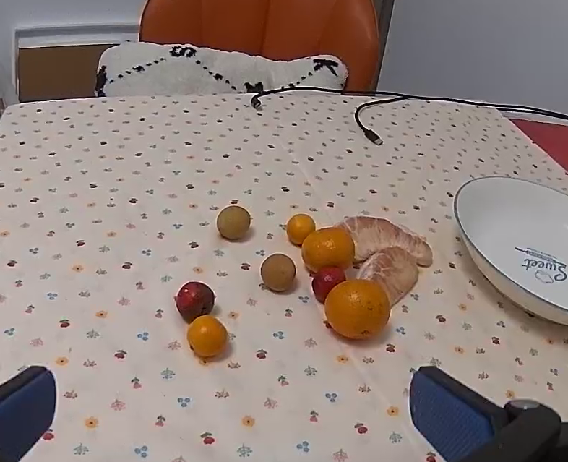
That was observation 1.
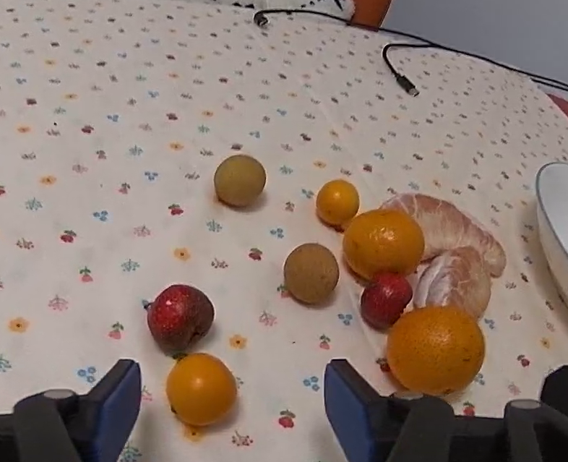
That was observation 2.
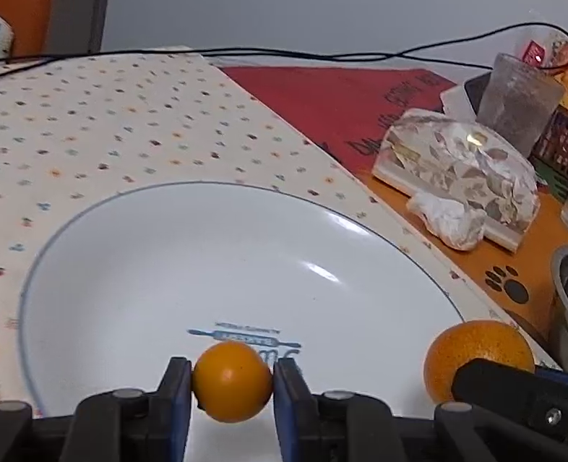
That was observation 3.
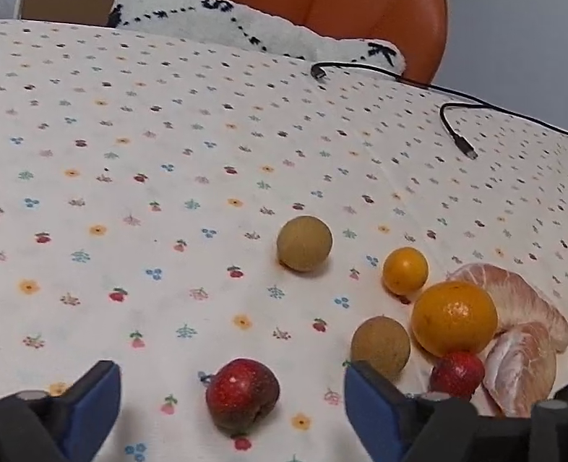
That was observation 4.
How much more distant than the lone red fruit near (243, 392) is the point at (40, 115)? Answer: 13.2 centimeters
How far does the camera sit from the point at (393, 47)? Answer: 83.4 centimeters
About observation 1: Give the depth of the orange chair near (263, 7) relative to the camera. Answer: 105.7 centimeters
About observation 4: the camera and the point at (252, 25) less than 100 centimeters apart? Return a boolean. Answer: true
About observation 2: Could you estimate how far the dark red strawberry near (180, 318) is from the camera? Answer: 19.3 centimeters
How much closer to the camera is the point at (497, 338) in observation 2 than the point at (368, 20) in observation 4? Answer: 61.3 centimeters
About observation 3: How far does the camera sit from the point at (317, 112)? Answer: 54.4 centimeters
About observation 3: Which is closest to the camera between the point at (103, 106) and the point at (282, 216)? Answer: the point at (282, 216)
